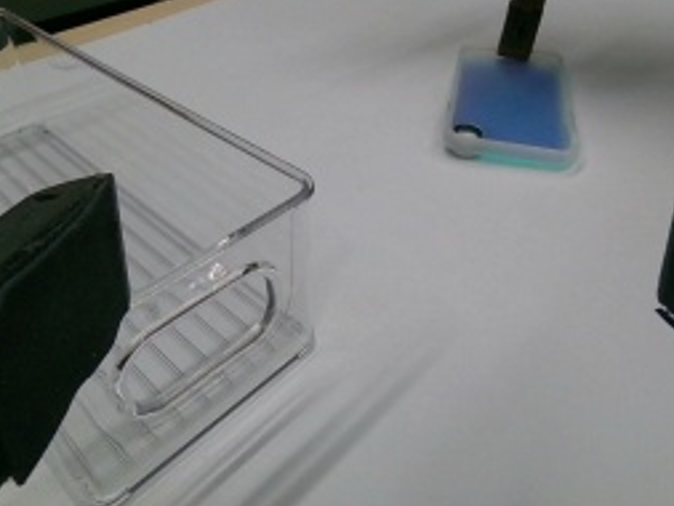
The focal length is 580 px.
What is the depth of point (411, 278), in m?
0.252
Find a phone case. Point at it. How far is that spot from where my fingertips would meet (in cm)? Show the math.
Where the fingertips would meet: pixel (407, 207), depth ≈ 11.2 cm
Phone case: pixel (507, 126), depth ≈ 34.5 cm
Forward = object depth − fingertip depth = 34.5 − 11.2 = 23.3 cm
Right of the fingertips ≈ 8.0 cm
Down from the fingertips ≈ -4.4 cm
Distance = √(forward² + right² + down²) = √(23.3² + 8.0² + (-4.4)²) = 25.0 cm
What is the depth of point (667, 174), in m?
0.315
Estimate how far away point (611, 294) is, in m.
0.244
